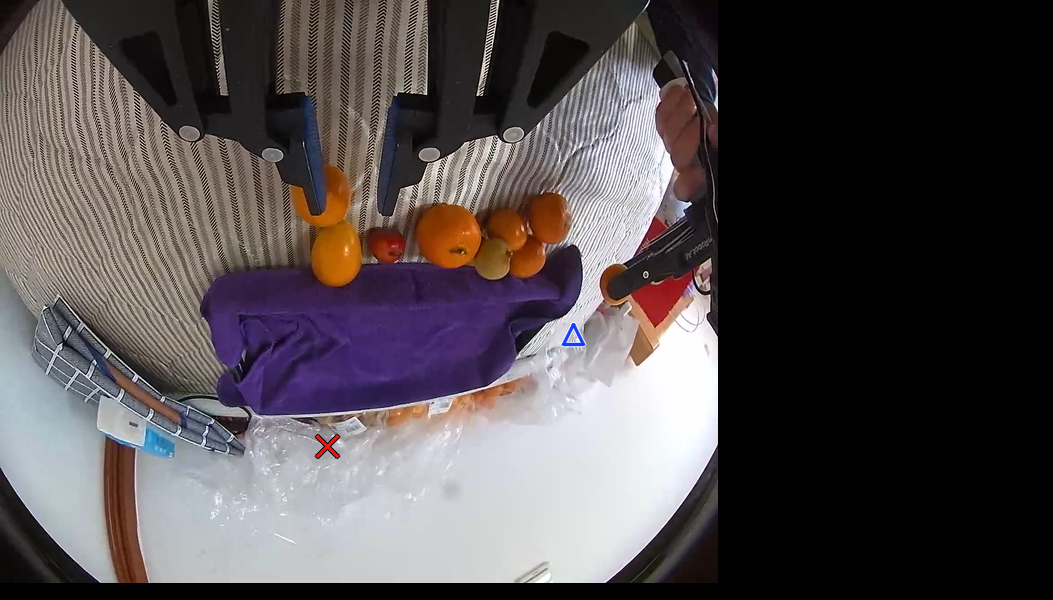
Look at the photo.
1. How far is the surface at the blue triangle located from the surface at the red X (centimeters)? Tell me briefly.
Best guess: 42.7 cm.
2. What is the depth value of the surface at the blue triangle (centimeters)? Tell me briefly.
Estimated at 34.0 cm.
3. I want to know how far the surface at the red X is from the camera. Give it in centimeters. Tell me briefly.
Roughly 35.3 cm.
